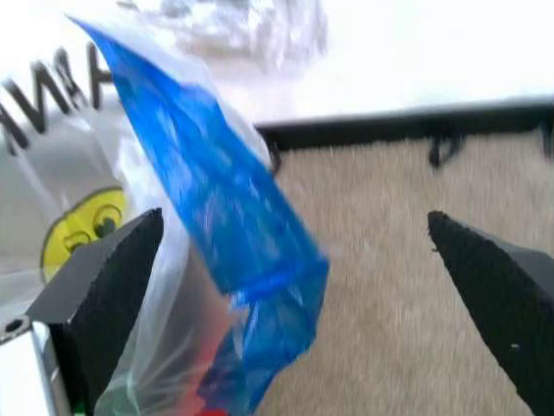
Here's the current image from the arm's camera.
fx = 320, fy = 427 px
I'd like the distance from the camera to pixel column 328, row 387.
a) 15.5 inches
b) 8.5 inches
a)
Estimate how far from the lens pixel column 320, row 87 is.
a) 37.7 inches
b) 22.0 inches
b)
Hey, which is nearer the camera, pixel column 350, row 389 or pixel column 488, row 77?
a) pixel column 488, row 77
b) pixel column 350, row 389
b)
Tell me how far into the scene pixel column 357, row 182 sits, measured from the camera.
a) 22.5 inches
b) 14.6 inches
a)
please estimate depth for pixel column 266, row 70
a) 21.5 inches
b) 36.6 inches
a)
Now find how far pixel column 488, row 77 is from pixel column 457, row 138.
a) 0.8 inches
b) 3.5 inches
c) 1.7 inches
b)
